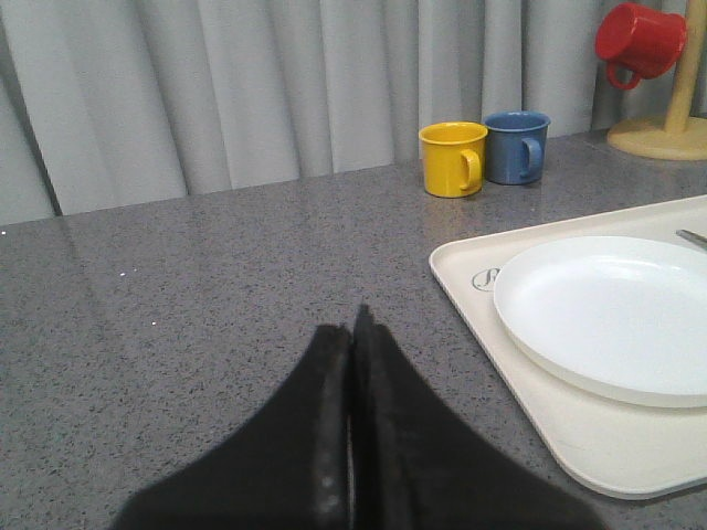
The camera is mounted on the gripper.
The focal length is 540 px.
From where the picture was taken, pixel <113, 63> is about 61 centimetres away.
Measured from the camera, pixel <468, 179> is 60 centimetres away.
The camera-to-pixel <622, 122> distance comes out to 78 centimetres.
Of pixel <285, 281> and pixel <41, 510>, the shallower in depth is pixel <41, 510>.
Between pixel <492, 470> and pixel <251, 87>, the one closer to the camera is pixel <492, 470>.
